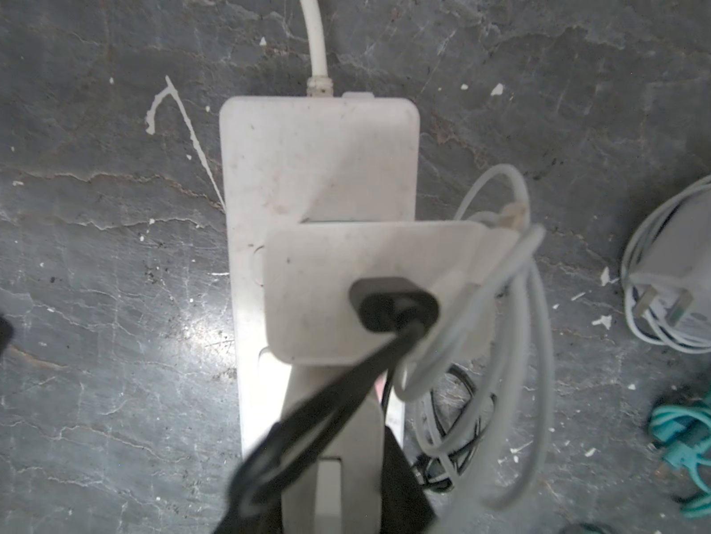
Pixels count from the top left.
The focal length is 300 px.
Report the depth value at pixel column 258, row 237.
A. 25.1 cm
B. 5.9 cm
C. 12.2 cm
C
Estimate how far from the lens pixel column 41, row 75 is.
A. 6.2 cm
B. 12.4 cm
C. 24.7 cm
B
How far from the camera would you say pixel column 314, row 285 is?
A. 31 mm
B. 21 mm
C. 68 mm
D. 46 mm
C
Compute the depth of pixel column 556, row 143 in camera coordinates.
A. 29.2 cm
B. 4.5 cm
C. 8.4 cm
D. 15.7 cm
D
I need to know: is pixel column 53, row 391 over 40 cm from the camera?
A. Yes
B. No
B
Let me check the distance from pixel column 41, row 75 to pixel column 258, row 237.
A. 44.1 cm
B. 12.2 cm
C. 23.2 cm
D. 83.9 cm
B
